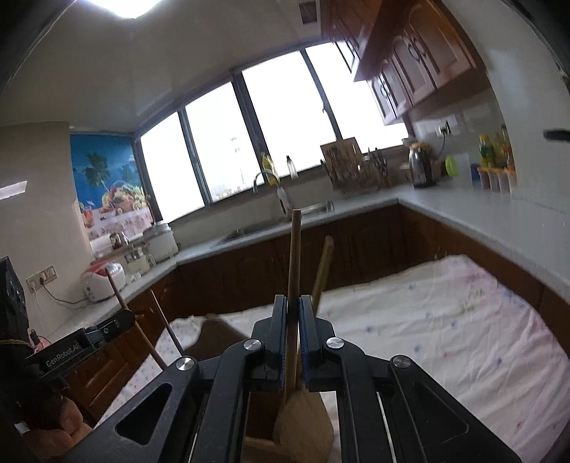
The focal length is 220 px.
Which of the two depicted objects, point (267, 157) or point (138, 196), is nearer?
point (267, 157)

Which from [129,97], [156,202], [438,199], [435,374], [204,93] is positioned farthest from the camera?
[156,202]

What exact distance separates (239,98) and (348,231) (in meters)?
1.554

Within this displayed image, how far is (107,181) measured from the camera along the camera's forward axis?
1.445 meters

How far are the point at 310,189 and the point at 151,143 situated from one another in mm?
1816

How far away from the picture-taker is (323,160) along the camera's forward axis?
1414 millimetres

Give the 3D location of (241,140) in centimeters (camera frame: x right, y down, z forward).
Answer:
(-42.1, -92.1, 177.0)

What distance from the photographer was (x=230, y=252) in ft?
4.119

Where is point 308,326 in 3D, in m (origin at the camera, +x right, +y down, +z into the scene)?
(0.008, 0.035, 0.090)

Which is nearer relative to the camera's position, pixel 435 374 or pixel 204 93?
pixel 435 374

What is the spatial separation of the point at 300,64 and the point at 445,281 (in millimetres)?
2042

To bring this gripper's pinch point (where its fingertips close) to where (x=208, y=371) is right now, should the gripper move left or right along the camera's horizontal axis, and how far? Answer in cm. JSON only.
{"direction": "left", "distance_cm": 3.0}

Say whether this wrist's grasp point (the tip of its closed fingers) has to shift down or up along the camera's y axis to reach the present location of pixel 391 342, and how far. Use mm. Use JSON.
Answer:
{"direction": "down", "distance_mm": 115}

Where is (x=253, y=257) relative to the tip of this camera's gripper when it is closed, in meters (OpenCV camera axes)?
(-0.204, 0.040, 1.114)

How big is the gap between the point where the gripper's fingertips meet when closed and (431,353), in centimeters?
25.2

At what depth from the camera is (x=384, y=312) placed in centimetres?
35.9

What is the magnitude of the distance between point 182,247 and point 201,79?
1653 mm

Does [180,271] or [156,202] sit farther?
[156,202]

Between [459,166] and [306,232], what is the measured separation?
0.885m

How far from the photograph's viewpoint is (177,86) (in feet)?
4.719

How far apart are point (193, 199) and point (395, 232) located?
1.805 m

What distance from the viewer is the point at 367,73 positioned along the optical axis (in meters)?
1.176

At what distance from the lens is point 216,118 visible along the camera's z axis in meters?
1.738

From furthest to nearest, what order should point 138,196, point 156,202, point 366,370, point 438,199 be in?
point 156,202, point 138,196, point 438,199, point 366,370

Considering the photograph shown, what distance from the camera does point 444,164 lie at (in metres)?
1.132

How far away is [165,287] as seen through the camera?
1197mm

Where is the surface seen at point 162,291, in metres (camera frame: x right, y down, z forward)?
(-0.776, 0.287, 1.163)
